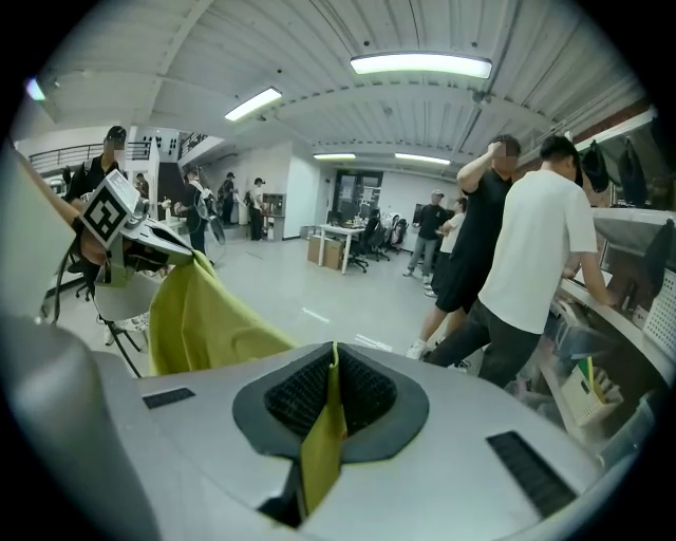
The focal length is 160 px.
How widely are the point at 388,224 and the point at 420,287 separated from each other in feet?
4.685

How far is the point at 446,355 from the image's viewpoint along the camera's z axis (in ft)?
2.724

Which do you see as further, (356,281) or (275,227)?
(275,227)

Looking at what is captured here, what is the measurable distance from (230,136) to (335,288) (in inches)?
175.93

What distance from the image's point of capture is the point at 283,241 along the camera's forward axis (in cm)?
429.0

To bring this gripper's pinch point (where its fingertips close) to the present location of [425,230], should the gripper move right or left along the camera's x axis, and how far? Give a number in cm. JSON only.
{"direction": "right", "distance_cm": 159.9}

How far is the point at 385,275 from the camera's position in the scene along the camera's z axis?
2.943 metres

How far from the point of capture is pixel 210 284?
0.708 feet

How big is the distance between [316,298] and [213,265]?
186.0cm

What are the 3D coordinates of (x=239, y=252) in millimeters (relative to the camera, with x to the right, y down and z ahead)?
(-2053, -293, 3008)

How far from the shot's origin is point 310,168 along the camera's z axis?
4.331m

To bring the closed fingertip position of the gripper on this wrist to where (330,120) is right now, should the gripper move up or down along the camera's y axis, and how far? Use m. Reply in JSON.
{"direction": "up", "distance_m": 2.958}

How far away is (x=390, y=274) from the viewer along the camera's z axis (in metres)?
3.013

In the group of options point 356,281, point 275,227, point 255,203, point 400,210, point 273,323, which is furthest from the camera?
point 400,210

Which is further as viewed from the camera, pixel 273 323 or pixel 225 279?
pixel 225 279

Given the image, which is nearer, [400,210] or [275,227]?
[275,227]

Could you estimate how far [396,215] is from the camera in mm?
3525

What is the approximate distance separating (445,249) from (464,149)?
2455 mm

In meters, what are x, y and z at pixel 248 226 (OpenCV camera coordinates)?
(-2.741, -1.216, 4.466)

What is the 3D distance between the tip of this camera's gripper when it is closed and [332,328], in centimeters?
145.9

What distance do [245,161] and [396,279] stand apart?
558.0 cm

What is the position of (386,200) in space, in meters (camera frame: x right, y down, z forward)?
(1.520, -2.077, 4.699)

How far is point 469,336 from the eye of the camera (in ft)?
2.279

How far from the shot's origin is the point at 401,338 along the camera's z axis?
4.658ft

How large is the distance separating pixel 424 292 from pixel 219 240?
3.407 m

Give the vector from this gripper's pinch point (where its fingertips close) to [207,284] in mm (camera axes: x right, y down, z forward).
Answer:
(-202, -23, 107)

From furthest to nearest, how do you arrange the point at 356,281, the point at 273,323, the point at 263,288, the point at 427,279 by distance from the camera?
the point at 427,279, the point at 356,281, the point at 263,288, the point at 273,323
